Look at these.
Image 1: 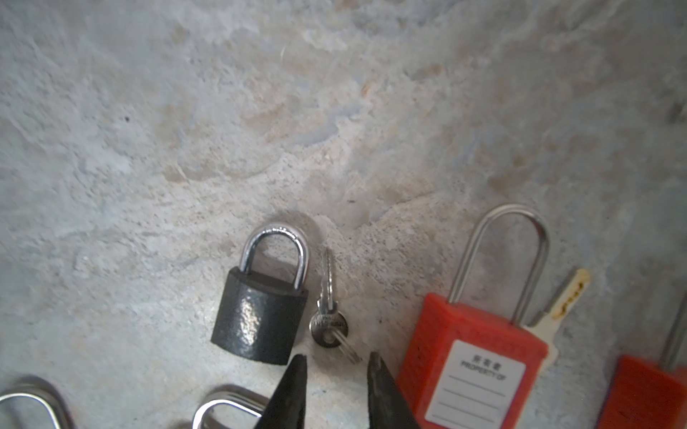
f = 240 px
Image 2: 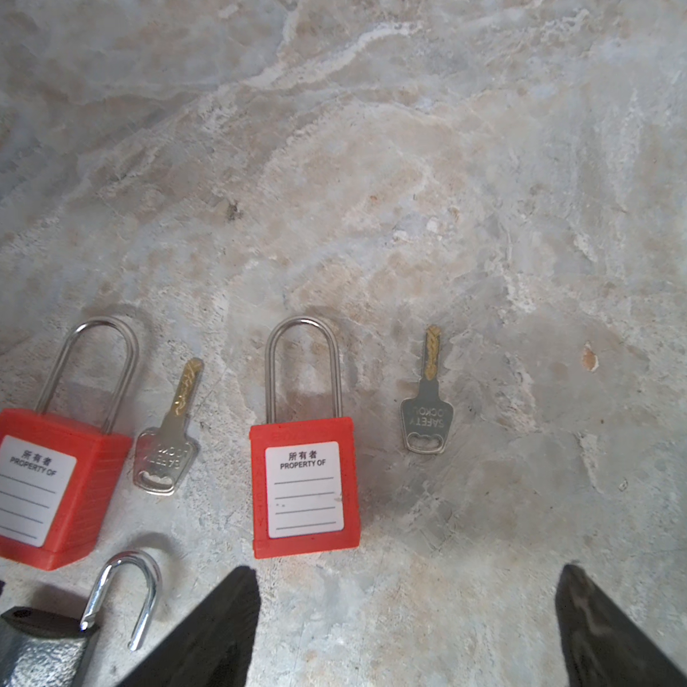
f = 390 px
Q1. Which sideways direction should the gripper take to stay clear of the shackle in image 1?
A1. left

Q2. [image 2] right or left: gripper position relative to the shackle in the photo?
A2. right

